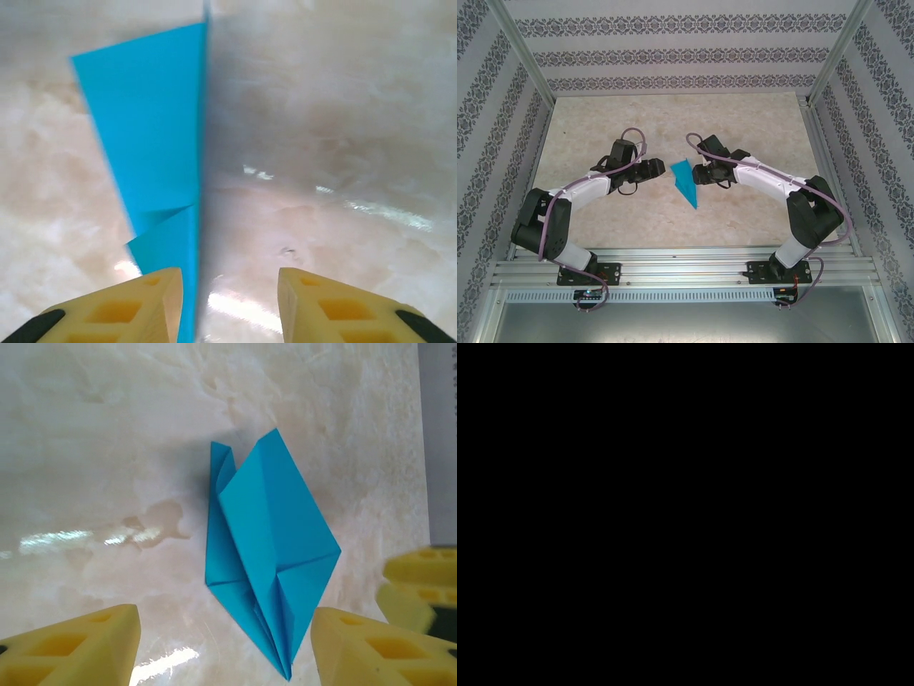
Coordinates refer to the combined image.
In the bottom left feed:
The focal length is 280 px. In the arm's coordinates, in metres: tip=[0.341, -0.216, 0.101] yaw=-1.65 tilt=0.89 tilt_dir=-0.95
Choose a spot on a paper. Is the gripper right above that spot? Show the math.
Paper: at (267, 550)
Going straight down, the gripper lands at: (119, 585)
Gap right in the image ≈ 0.086 m
Gap up in the image ≈ 0.019 m
Image right, in the arm's axes = (cos(yaw), sin(yaw)) = (cos(-1.65), sin(-1.65)) = (-0.079, -0.997)
Image up, in the arm's axes = (-sin(yaw), cos(yaw)) = (0.997, -0.079)
Move = gap right × image right + gap up × image up = 0.086 × (-0.079, -0.997) + 0.019 × (0.997, -0.079) = (0.012, -0.087) m
Target = tip + move = (0.341, -0.216) + (0.012, -0.087) = (0.353, -0.303) m
Distance to move = √(0.012² + (-0.087)²) = 0.088 m
Lined up (within 0.02 m)? 0.088 ≥ 0.02, so no
